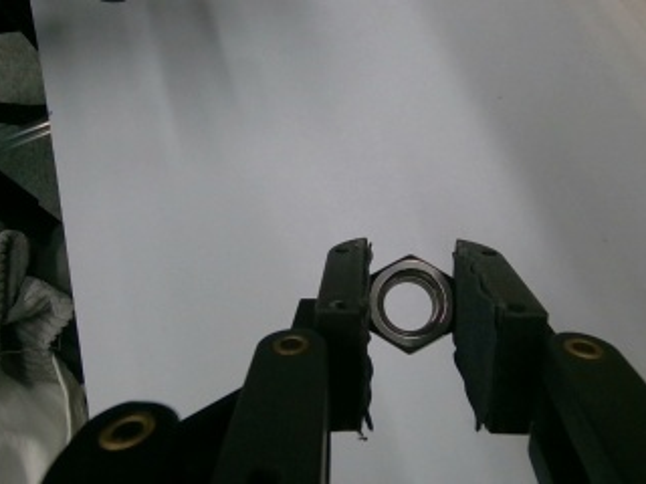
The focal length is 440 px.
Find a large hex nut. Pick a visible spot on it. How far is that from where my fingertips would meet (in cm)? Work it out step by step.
Where the fingertips would meet: pixel (401, 267), depth ≈ 11.2 cm
Large hex nut: pixel (410, 271), depth ≈ 11.2 cm
Forward = object depth - fingertip depth = 11.2 - 11.2 = 0.0 cm
Right of the fingertips ≈ 0.2 cm
Down from the fingertips ≈ 0.1 cm
Total distance = √(forward² + right² + down²) = √(0.0² + 0.2² + 0.1²) = 0.2 cm
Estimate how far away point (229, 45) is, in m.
0.277
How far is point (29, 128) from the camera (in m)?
1.142
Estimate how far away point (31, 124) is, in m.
1.147
